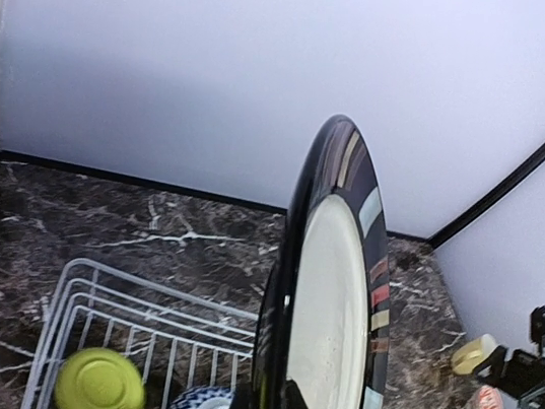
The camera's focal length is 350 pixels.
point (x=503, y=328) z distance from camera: 78.3cm.
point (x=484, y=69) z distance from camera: 54.4cm.
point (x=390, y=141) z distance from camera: 66.3cm.
